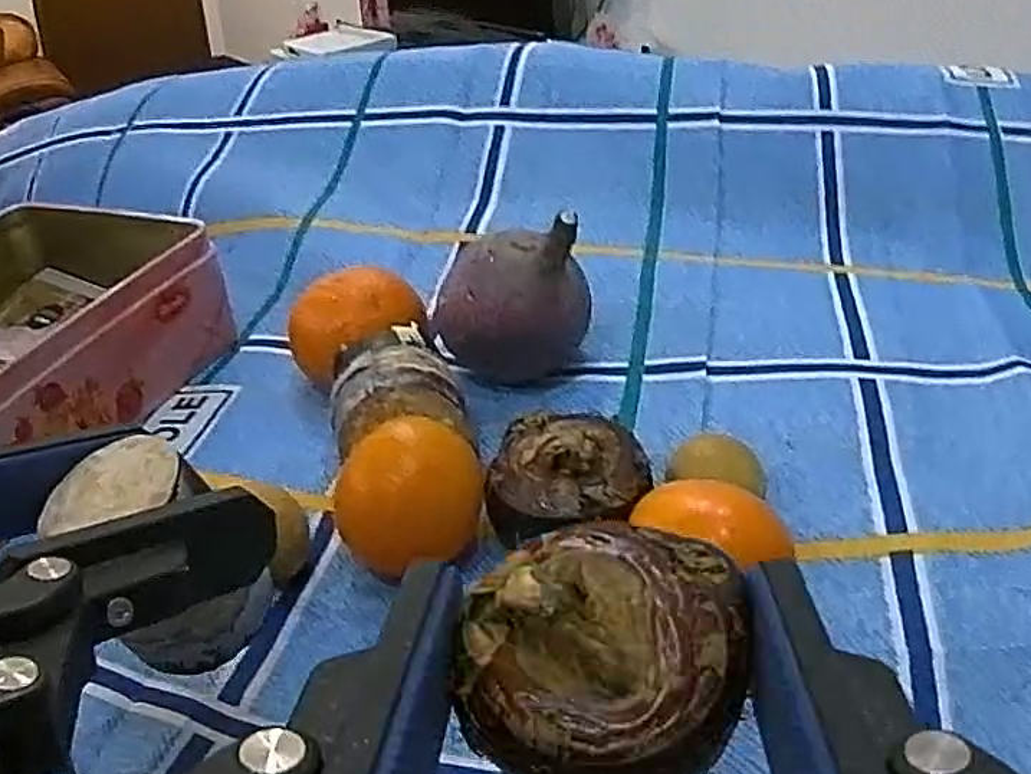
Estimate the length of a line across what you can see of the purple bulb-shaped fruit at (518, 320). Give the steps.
Physical size ≈ 4.8 cm
Edges: (493, 234), (536, 380)
Size in the image = sqrt((536 - 493)^2 + (380 - 234)^2) = 152 px
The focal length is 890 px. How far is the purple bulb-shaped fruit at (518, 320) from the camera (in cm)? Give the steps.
Distance from the camera = focal length * physical size / size in the image = 890 * 4.8 / 152 = 28.1 cm
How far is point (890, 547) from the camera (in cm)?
21.0
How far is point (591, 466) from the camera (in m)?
0.22
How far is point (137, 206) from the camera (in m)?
0.42
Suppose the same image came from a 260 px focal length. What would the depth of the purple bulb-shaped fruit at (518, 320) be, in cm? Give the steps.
Distance from the camera = focal length * physical size / size in the image = 260 * 4.8 / 152 = 8.2 cm
